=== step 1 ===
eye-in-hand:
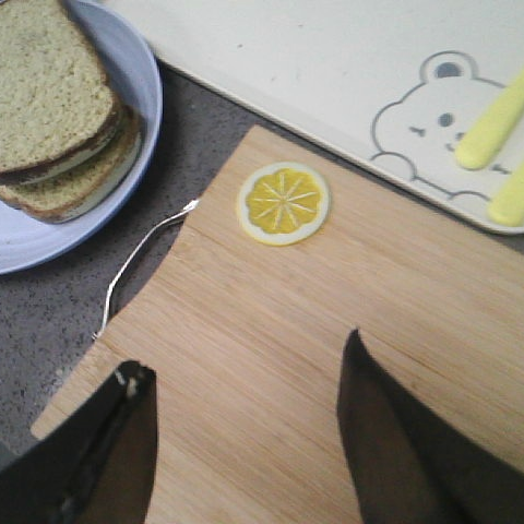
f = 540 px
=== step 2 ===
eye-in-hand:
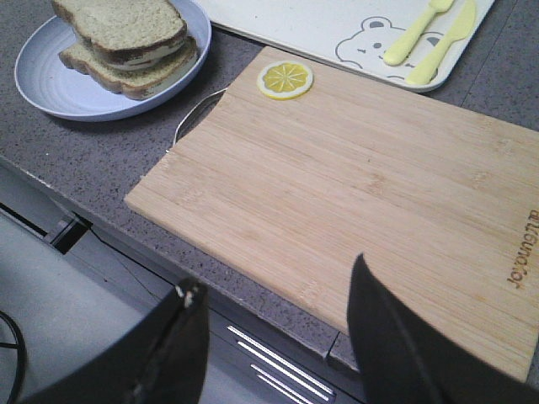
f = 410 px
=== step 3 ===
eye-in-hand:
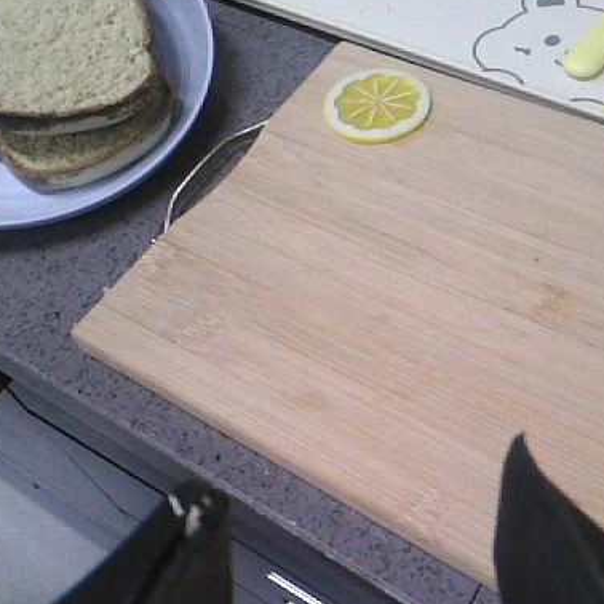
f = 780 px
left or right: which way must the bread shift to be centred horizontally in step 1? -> Right
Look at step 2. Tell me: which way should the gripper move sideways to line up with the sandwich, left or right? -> Left
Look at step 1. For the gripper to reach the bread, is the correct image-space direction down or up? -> Up
